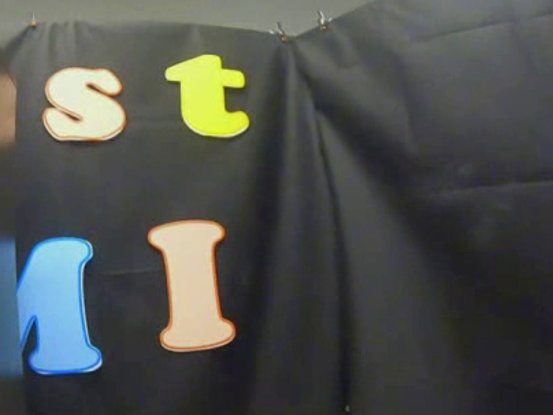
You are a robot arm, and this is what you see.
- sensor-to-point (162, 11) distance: 25.8 centimeters
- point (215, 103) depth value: 24.8 centimeters
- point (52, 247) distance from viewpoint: 19.0 centimeters
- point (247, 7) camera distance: 28.1 centimeters
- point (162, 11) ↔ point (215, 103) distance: 8.7 centimeters
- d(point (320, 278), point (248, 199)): 6.1 centimeters
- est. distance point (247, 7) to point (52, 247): 22.5 centimeters
